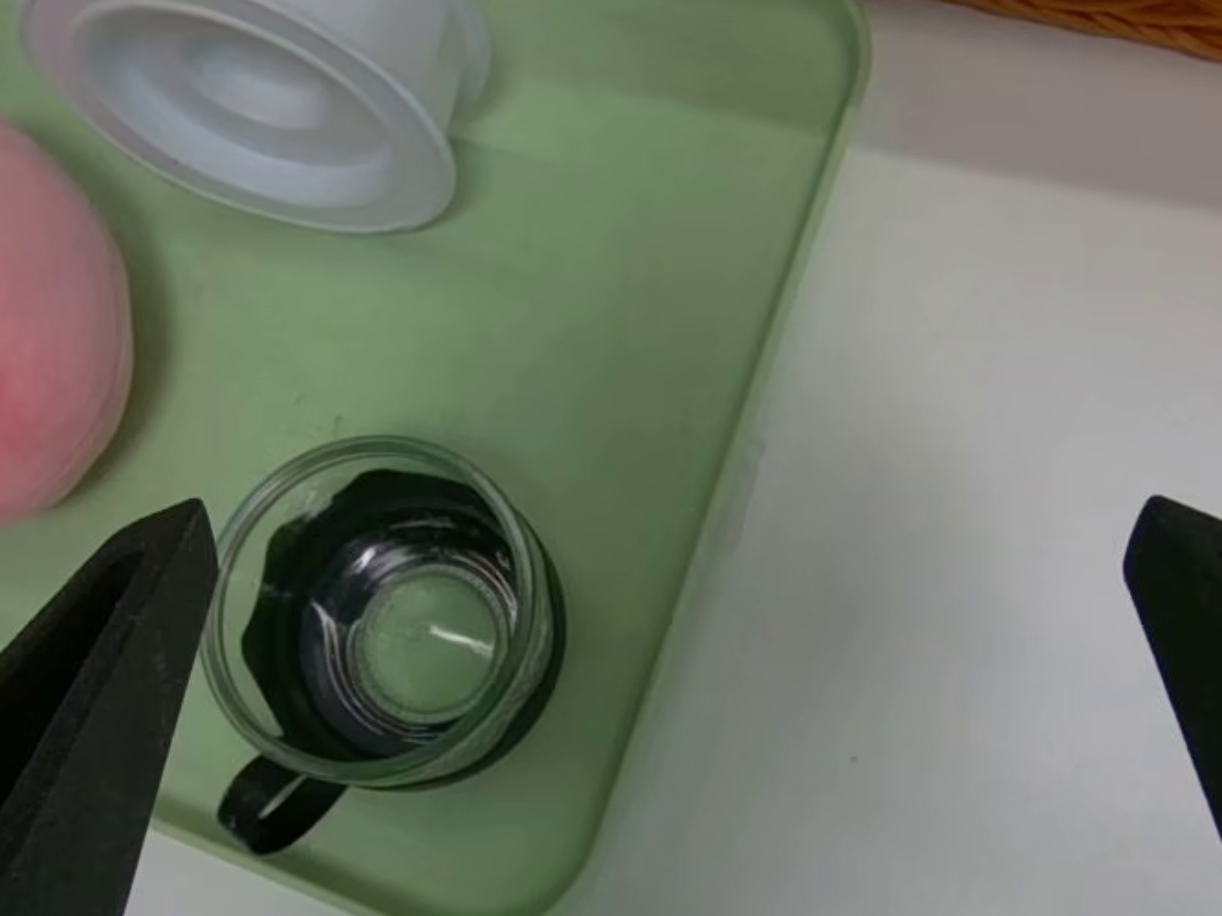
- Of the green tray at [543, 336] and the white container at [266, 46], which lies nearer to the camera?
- the white container
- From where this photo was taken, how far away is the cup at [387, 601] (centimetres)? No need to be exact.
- ~30 cm
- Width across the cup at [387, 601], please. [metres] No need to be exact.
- ~0.08 m
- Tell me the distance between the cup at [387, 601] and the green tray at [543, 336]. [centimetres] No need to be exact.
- ~8 cm
